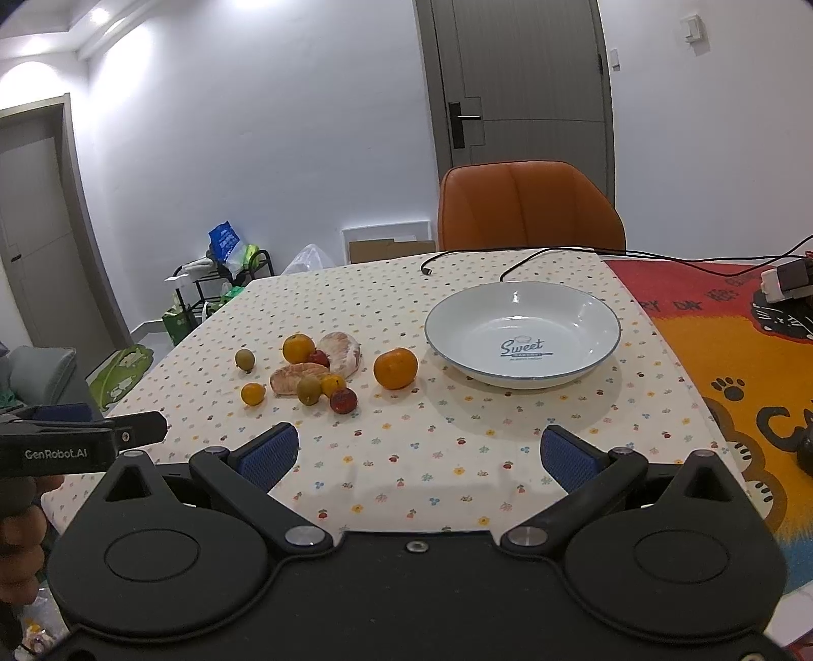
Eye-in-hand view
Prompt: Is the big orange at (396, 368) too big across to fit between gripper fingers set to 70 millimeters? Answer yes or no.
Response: No.

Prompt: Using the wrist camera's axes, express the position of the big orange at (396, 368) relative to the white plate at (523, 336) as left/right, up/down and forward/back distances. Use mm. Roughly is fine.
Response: 139 millimeters to the left, 30 millimeters down, 59 millimeters back.

